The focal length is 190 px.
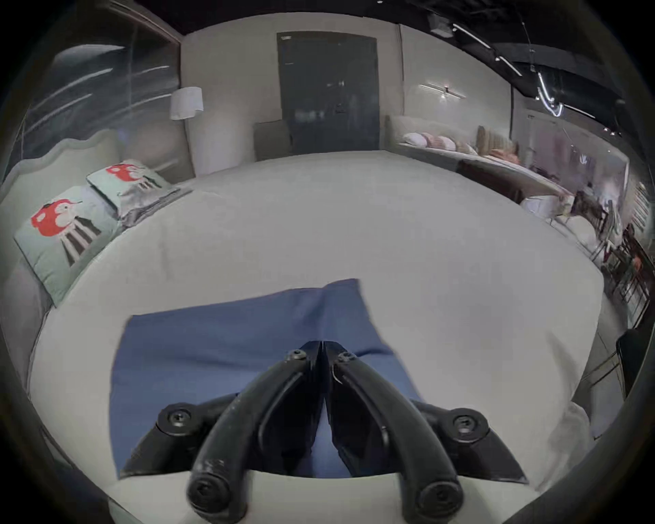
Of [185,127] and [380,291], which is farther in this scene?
[185,127]

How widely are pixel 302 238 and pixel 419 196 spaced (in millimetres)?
329

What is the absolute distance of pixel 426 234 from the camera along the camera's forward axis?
0.289 metres

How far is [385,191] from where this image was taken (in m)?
0.454

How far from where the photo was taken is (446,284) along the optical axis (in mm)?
202

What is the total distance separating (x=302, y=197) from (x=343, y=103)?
271.6cm

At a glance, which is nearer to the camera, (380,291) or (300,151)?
(380,291)

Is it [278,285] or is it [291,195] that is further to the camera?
[291,195]

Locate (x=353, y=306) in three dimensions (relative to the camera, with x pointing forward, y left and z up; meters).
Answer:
(0.180, -0.024, -0.042)

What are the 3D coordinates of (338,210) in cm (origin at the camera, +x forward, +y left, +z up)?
(36.8, -2.1, 10.0)

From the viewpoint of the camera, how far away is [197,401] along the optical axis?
101 mm

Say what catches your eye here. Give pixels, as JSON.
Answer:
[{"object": "blue T-shirt", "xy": [219, 354]}]

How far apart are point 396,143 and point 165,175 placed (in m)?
3.026

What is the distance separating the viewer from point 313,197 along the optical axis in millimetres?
438

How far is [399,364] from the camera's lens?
132 millimetres

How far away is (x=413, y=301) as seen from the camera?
187 millimetres

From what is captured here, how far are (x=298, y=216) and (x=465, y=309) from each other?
30.4 cm

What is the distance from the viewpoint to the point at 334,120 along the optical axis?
7.513ft
